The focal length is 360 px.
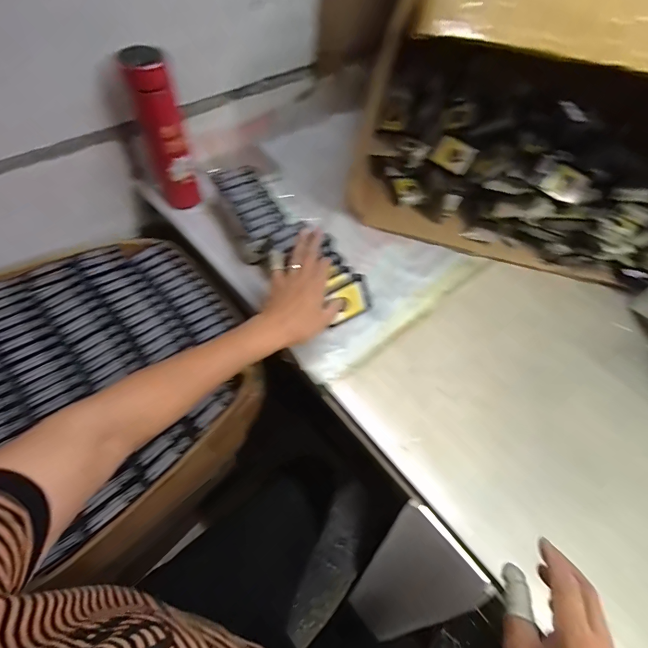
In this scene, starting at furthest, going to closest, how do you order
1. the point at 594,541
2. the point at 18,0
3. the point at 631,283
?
the point at 631,283
the point at 18,0
the point at 594,541

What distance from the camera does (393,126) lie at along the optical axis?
668 mm

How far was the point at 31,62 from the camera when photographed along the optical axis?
59.7cm

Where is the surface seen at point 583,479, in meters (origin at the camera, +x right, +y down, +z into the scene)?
(0.326, 0.195, 0.451)

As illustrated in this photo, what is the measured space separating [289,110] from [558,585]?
0.85m

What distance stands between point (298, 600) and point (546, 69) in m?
1.44

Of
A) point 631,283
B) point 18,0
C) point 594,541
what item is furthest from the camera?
point 631,283

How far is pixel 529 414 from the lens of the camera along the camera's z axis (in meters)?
0.49

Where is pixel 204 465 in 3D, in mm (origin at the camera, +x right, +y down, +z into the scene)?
(-183, 216, 551)

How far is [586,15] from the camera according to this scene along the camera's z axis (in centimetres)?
43.8

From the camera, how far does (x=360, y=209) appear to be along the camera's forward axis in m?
0.67

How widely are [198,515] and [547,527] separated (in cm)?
77.8

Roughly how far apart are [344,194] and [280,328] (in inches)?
13.79

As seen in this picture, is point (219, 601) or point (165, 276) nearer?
point (165, 276)

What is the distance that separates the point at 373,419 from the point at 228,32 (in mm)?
659

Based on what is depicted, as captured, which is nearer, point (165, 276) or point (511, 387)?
point (511, 387)

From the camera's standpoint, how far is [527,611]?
0.927 ft

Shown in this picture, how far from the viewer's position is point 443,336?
1.806 ft

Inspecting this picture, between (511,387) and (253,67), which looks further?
(253,67)

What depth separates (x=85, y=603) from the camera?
282mm

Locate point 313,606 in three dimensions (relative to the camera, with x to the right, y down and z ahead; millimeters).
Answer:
(-28, 755, 961)

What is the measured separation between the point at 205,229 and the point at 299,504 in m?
0.63

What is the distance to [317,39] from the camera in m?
0.70
